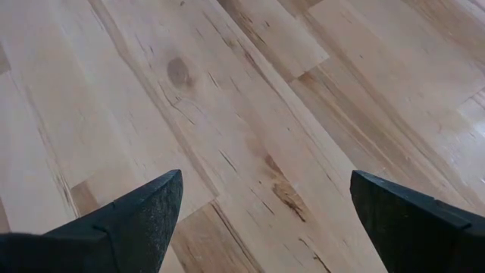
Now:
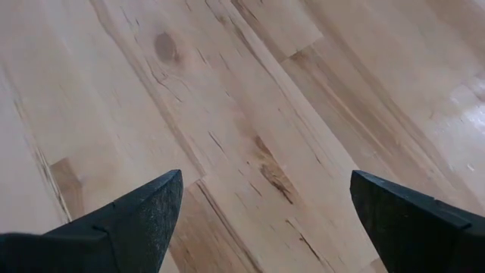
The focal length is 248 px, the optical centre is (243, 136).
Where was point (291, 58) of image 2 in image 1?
[299, 78]
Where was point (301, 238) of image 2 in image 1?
[315, 257]
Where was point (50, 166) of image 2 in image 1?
[70, 190]
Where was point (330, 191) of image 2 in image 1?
[342, 208]
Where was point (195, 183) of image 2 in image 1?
[209, 203]
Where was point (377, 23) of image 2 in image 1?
[380, 42]
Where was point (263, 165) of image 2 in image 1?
[275, 184]
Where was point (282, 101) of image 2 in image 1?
[291, 120]
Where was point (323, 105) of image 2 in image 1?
[332, 124]
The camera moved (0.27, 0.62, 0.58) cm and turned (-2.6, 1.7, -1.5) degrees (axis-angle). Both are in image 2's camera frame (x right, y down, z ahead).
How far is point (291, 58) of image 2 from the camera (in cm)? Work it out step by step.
Match in image 1: (299, 78)
Lens distortion: small
Without the rotation = (299, 78) rotated by (2.6, -1.7, 1.5) degrees = (294, 68)
Parallax in y = 68 − 58 = 10 px
Pixels from centre = 68 − 136 = -68 px
Depth = (focal length × move down − pixels from centre × move ahead) / parallax = (248 × 0.62 − (-68) × 0.58) / 10 = (153.76 − (-39.44)) / 10 = 193.2 / 10 = 19.3 cm
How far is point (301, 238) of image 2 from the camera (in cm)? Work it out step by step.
Match in image 1: (315, 257)
Lens distortion: small
Without the rotation = (315, 257) rotated by (2.6, -1.7, 1.5) degrees = (303, 244)
Parallax in y = 244 − 238 = 6 px, too small to triangulate
Depth ≈ 15.5 cm
